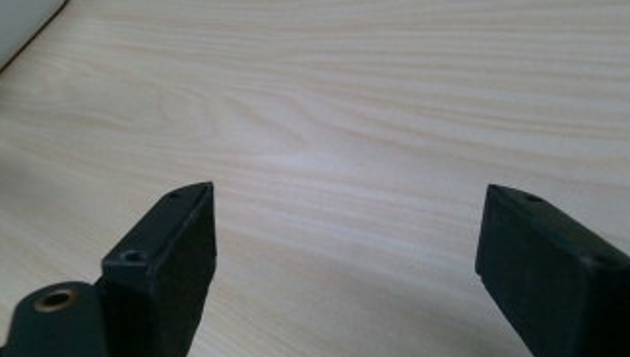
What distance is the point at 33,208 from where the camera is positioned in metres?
0.252

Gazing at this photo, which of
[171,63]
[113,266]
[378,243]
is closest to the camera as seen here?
[113,266]

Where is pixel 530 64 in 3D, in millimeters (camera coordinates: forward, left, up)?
(185, -94, 49)

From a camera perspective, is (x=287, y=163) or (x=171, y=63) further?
(x=171, y=63)

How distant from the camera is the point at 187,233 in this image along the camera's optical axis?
0.079m

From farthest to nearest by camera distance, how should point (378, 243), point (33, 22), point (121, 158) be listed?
point (33, 22) > point (121, 158) > point (378, 243)

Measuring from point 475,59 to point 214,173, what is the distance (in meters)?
0.138

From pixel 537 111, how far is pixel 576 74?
0.023 metres

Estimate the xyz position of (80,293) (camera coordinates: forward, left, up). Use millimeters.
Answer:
(65, 37, -18)

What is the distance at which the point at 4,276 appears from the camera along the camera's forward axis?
22.8cm

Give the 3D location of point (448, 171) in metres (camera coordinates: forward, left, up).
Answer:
(0.171, -0.054, 0.003)

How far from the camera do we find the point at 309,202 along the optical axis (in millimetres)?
186

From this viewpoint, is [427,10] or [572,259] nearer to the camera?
[572,259]

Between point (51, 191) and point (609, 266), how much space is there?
0.281 m

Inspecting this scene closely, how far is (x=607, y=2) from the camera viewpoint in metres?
0.188

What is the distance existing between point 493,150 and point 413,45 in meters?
0.075

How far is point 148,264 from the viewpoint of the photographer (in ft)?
0.209

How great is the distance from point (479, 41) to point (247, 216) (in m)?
0.137

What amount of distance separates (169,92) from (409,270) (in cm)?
19.1

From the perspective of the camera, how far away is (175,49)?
0.952 ft

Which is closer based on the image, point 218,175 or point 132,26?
point 218,175

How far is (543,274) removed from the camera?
77mm

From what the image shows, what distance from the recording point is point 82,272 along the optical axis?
210 mm
